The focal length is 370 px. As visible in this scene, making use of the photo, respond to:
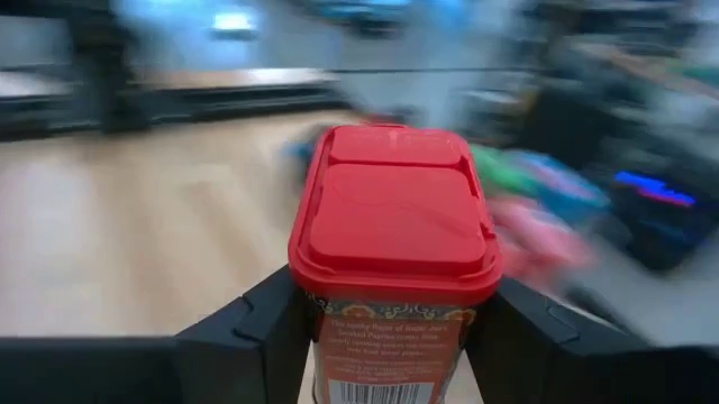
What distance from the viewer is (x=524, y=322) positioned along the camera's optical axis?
66mm

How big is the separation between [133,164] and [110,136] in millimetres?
69

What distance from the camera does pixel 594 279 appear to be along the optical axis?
6.144 ft

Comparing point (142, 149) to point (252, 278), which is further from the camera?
point (142, 149)

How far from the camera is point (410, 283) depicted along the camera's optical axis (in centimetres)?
7.7

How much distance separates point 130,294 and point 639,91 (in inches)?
113.41

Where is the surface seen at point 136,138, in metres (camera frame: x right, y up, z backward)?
(-0.288, 0.085, -0.472)

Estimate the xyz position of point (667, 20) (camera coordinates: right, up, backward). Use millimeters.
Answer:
(1953, 1153, -2273)

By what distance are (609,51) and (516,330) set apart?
3048 mm

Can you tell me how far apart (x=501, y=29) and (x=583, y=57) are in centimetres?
124.2

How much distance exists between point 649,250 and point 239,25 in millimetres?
3538

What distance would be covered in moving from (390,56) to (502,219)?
3952mm

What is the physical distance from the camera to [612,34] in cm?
245.6

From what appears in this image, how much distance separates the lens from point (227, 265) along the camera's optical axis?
356mm

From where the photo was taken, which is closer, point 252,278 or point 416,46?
point 252,278

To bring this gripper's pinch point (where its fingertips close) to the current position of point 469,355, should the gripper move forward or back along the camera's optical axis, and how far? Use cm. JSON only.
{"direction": "back", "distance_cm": 1.8}

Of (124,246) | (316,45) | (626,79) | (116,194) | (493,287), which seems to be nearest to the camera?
(493,287)

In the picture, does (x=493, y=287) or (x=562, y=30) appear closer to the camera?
(x=493, y=287)

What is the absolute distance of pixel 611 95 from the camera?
2.394 m

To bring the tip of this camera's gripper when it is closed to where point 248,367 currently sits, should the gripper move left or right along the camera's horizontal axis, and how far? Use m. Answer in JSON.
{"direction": "left", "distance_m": 0.027}

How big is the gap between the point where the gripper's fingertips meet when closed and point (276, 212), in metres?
0.337

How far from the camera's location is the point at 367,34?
4.221m

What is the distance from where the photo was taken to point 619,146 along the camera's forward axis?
2116mm

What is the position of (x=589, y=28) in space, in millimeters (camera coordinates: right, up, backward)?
(1621, 1227, -2521)

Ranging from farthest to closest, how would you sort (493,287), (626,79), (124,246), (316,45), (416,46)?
(416,46) > (316,45) > (626,79) > (124,246) > (493,287)

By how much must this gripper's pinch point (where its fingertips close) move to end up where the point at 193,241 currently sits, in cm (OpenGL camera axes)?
(-17.6, -2.0, -25.9)

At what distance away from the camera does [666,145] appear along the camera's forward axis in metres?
2.092
